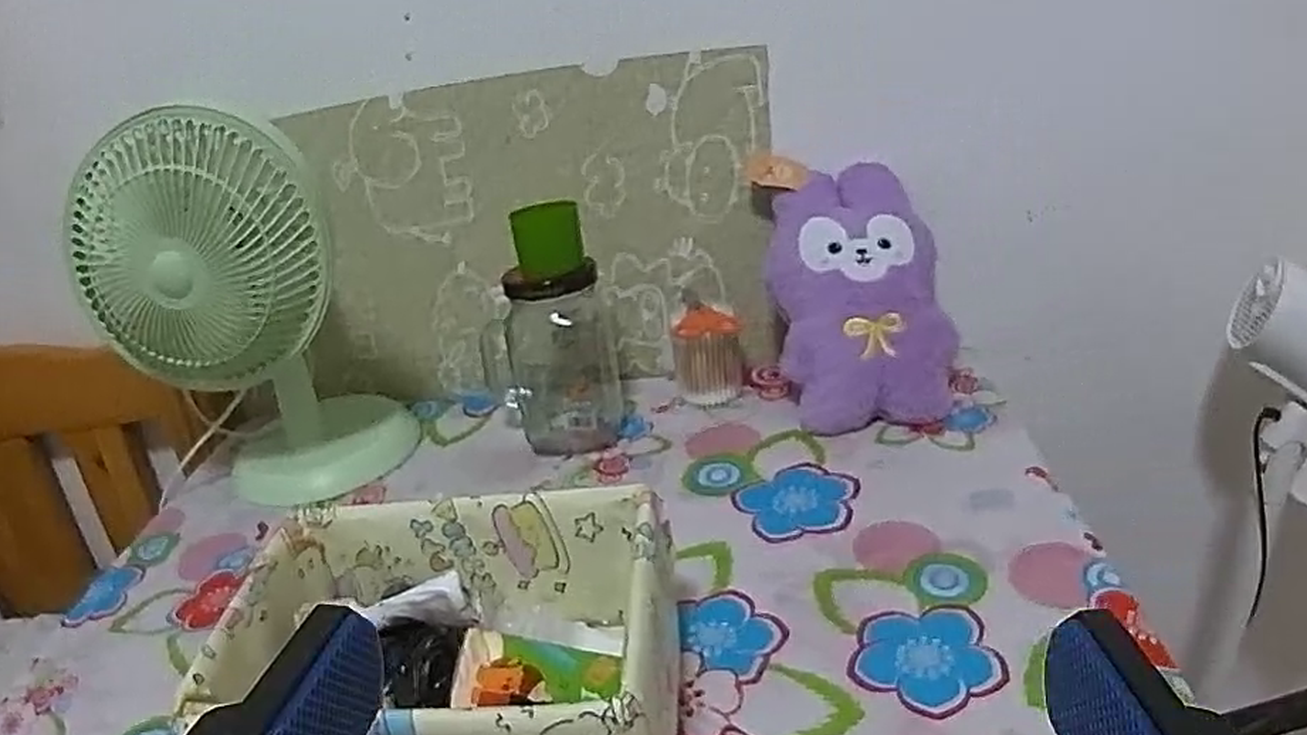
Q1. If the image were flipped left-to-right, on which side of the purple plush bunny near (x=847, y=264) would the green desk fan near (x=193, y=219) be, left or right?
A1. right

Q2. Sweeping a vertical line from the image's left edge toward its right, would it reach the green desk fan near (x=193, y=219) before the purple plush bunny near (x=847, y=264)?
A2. yes

